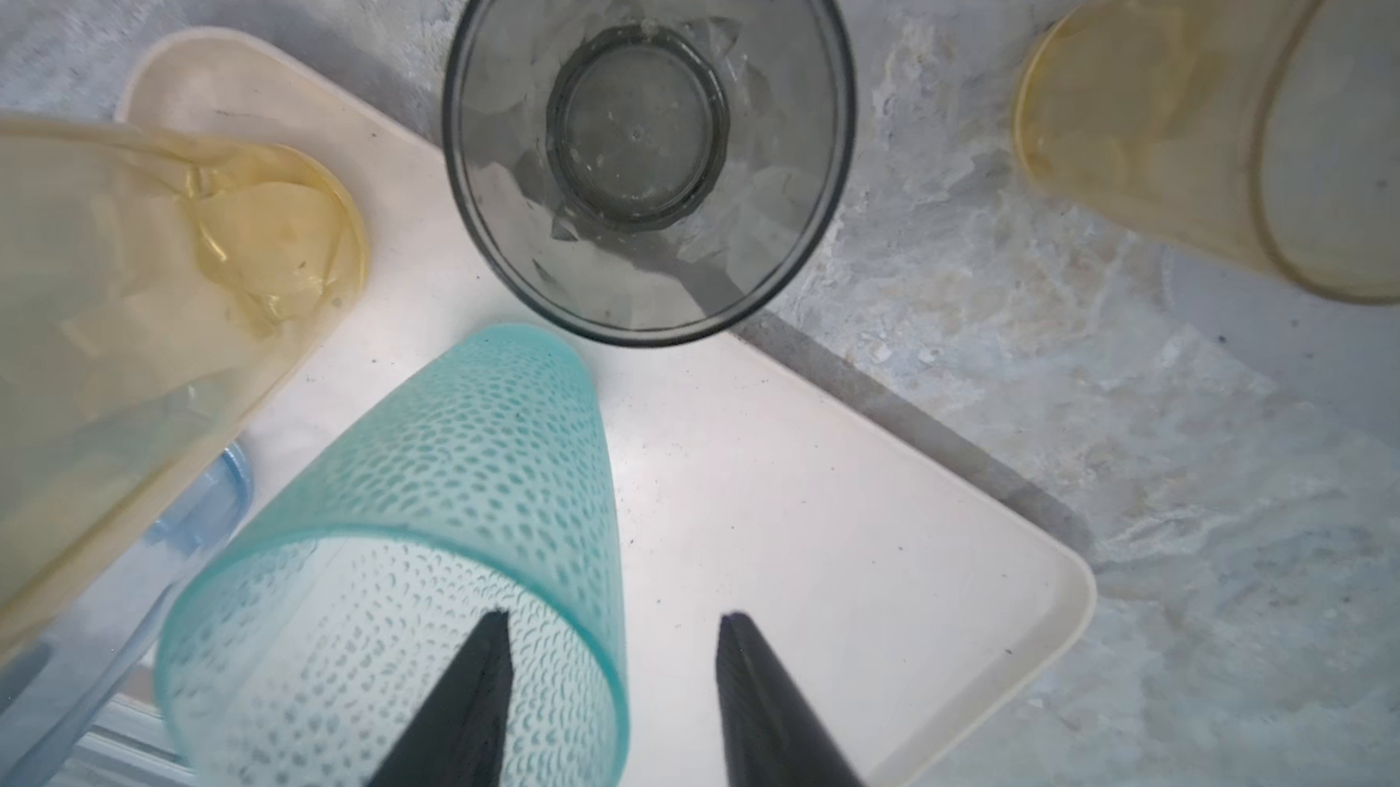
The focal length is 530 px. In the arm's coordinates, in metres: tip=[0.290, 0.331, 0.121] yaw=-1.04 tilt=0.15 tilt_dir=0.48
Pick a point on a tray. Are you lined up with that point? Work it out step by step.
Tray: at (911, 594)
Going straight down, the gripper lands at: (624, 389)
Offset right in the picture ≈ 0.123 m
Offset up in the picture ≈ -0.090 m
Picture right, in the arm's axes = (cos(yaw), sin(yaw)) = (cos(-1.04), sin(-1.04)) = (0.506, -0.862)
Picture up, in the arm's axes = (-sin(yaw), cos(yaw)) = (0.862, 0.506)
Move = offset right · picture right + offset up · picture up = 0.123 · (0.506, -0.862) + (-0.090) · (0.862, 0.506) = (-0.015, -0.152) m
Goal = tip + move = (0.290, 0.331) + (-0.015, -0.152) = (0.275, 0.179) m
Length of the move = √((-0.015)² + (-0.152)²) = 0.153 m
Lined up (within 0.02 m)? 0.153 ≥ 0.02, so no
